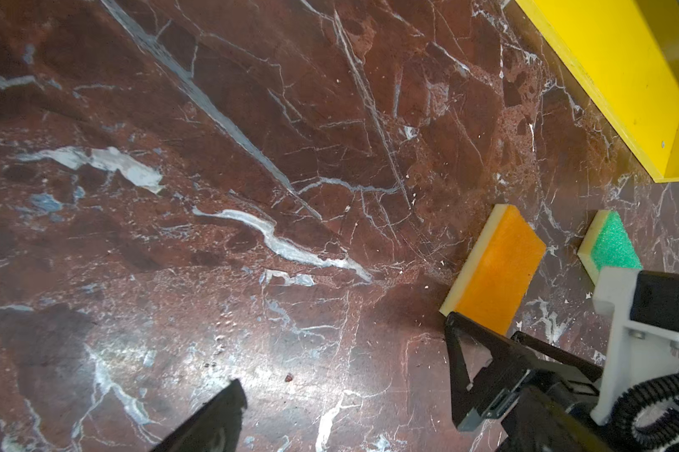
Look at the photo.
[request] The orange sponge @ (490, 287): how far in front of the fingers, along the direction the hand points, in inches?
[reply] 6.0 inches
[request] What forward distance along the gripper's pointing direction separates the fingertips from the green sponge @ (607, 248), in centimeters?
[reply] 24.4 centimeters
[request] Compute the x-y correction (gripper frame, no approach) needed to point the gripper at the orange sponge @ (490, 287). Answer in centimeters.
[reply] Right 10.4 centimeters, down 6.3 centimeters
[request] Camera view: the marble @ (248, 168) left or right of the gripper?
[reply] Left
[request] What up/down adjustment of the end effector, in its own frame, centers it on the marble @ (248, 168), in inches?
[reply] Up 1.9 inches
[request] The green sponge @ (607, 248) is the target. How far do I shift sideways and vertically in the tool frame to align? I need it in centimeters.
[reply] Right 28.4 centimeters, down 7.5 centimeters
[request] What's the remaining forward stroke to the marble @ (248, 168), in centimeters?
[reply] 11.6 centimeters
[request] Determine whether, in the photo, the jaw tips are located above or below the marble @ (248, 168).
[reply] Below
